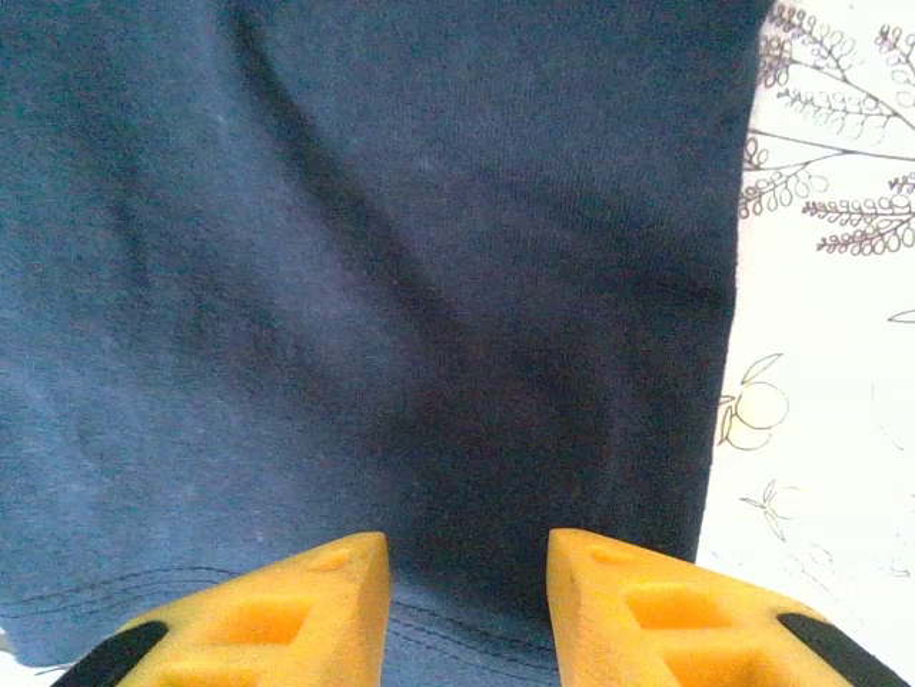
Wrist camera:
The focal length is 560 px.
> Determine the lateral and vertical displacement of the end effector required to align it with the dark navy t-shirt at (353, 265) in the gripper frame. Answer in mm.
Left: 20 millimetres, then up: 42 millimetres
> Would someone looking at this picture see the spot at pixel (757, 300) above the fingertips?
Yes
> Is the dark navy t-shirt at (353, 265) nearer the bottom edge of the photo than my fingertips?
No
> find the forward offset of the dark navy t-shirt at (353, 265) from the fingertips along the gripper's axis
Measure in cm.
2.8 centimetres
